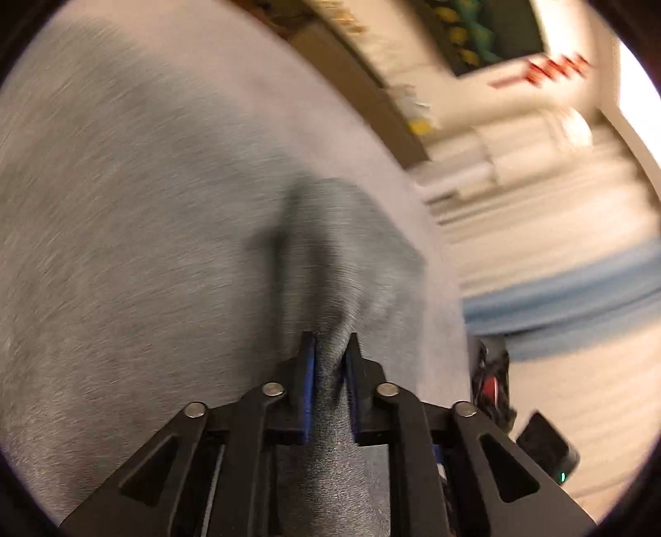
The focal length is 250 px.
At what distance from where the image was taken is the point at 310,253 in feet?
0.470

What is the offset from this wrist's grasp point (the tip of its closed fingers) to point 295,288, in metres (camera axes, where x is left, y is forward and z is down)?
(0.017, 0.006, -0.026)

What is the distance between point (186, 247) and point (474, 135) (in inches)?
75.97

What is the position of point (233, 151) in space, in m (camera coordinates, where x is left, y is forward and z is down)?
(0.066, 0.154, -0.085)

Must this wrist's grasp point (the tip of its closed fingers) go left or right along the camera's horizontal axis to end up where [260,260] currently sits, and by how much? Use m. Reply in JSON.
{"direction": "left", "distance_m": 0.039}

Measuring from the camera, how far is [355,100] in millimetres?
1160

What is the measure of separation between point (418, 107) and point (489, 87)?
581 mm

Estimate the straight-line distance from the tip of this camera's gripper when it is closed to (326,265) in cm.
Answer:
4.0

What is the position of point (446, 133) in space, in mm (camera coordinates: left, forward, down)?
(-873, 1519, -1031)

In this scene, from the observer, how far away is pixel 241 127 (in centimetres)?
16.7

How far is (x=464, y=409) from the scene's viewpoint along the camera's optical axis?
0.203ft

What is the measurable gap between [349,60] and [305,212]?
1.275 metres

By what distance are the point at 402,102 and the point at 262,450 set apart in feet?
5.980

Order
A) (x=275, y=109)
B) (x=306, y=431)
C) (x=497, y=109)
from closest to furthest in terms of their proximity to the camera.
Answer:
(x=306, y=431) → (x=275, y=109) → (x=497, y=109)

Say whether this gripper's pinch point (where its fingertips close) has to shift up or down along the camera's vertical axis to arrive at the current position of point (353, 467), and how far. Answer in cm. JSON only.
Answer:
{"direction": "down", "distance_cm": 5.7}

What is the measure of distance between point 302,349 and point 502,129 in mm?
1971

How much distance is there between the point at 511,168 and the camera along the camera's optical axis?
1.384 metres

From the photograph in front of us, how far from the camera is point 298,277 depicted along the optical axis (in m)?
0.138

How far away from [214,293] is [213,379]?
42 millimetres

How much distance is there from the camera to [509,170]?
1398 millimetres

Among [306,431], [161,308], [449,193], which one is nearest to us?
[306,431]

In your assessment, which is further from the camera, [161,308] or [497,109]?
[497,109]

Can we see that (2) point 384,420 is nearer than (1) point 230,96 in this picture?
Yes

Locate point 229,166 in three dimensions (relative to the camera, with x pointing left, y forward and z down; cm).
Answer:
(6.5, 14.8, -7.0)

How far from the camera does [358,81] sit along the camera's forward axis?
104.3 cm

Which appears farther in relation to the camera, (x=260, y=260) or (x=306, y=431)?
(x=260, y=260)

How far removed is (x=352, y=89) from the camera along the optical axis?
1.090 metres
